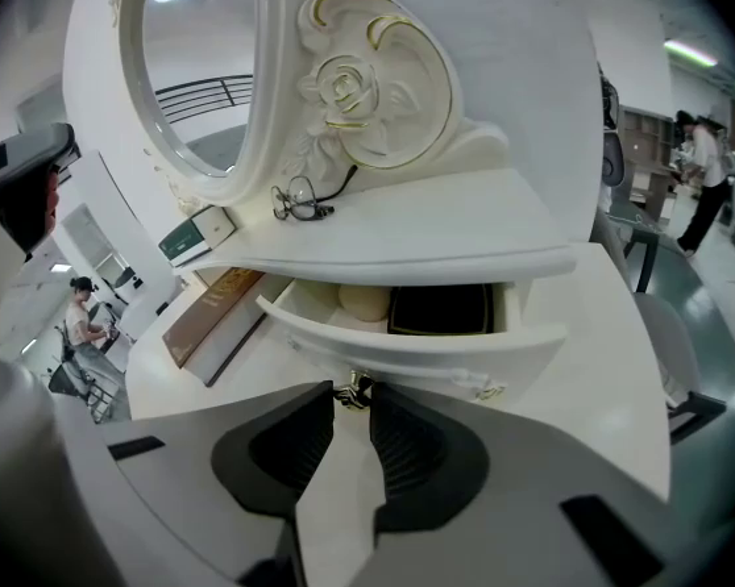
**Question:** Please compare point <360, 158> and point <489, 232> and say which is nearer to the camera. Answer in a sentence.
**Answer:** Point <489, 232> is in front.

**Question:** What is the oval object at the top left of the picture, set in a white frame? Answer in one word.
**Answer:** Mirror

**Question:** Can you tell me whether the small metal knob at <353, 392> or point <380, 177> is closer to the camera? Answer in a sentence.
**Answer:** Pretty sure it's the small metal knob at <353, 392>.

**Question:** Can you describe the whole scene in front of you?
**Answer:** You are facing an ornate white dressing table with gold trim and a carved rose, and its small drawer is open with a pale round object and a dark item inside. A pair of glasses and a green and white box are on the shelf, with a thick brown book lying below. People and furniture are visible in the room on both sides.

**Question:** How far is point <275, 200> from me, looking through this camera in centimeters? Answer in a sentence.
**Answer:** That's 25.6 cm.

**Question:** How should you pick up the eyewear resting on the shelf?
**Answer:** Grip it gently by the frame, without squeezing or touching the lenses.

